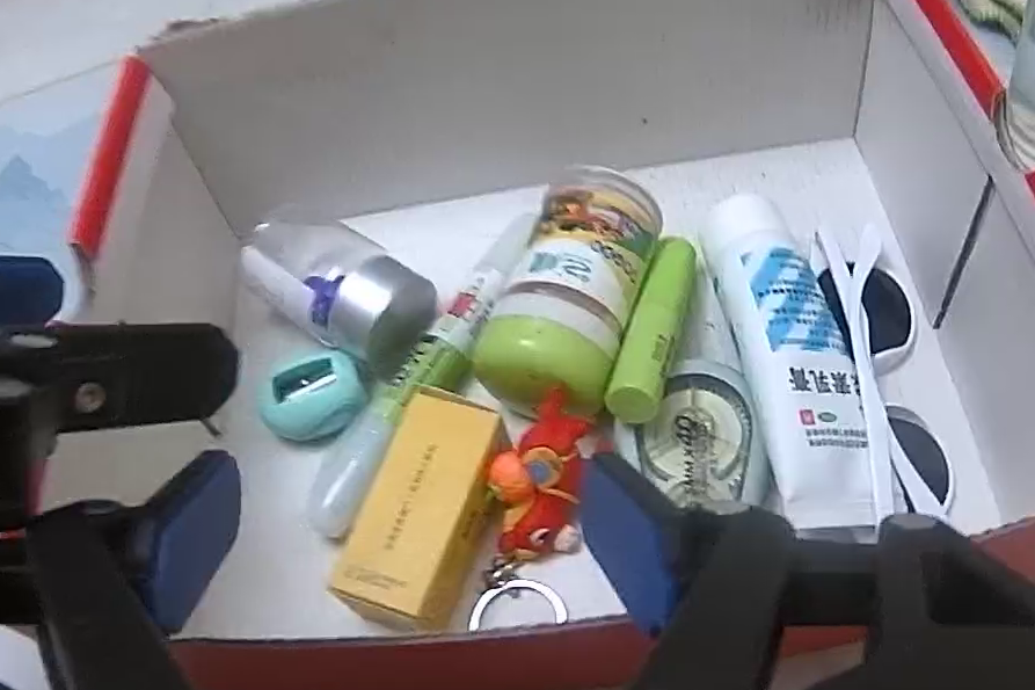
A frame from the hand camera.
In a horizontally mirrored copy of this shot, the white tube sits on which side of the red keychain toy, right or left?
left
Is it true or false that the white tube lies on the side of the red keychain toy opposite the left?
true
